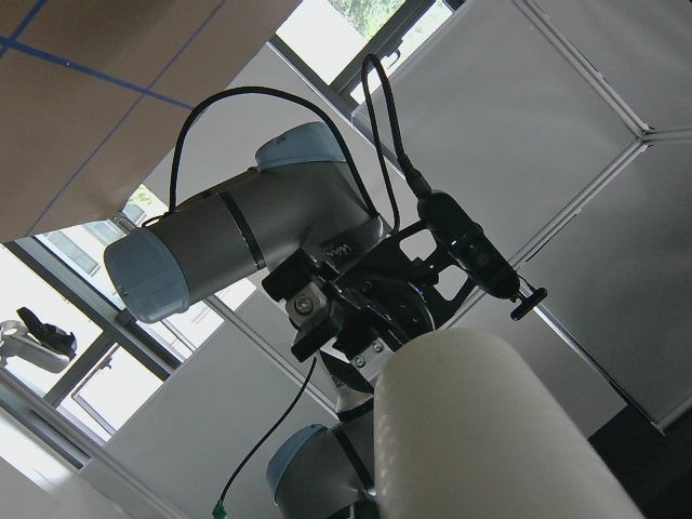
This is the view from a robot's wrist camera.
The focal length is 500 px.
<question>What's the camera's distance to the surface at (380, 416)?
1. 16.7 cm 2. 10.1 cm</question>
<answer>1</answer>
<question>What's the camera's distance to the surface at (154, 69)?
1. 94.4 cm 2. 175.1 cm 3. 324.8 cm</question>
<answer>1</answer>
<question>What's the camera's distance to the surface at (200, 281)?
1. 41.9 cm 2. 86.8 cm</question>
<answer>1</answer>
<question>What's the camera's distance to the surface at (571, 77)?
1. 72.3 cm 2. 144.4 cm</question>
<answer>2</answer>
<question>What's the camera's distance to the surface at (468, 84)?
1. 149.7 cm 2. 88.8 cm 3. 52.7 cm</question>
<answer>1</answer>
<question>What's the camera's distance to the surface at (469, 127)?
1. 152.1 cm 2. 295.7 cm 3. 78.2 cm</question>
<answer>1</answer>
